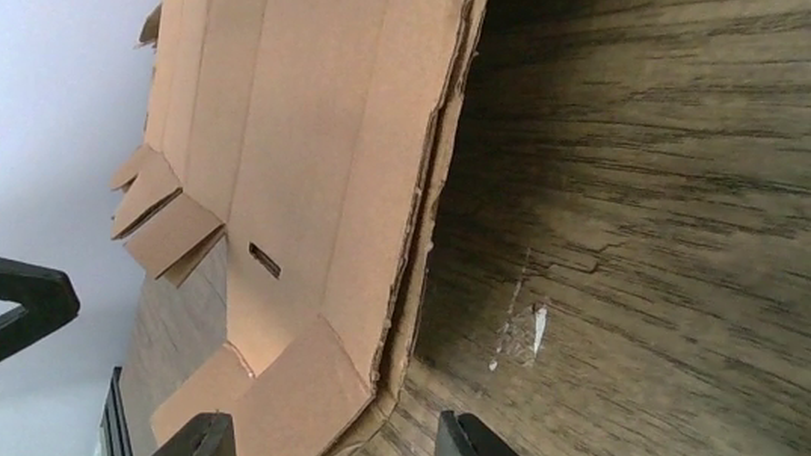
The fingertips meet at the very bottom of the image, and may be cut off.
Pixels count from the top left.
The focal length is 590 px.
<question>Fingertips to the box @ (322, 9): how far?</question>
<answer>Approx. 14.0 cm</answer>
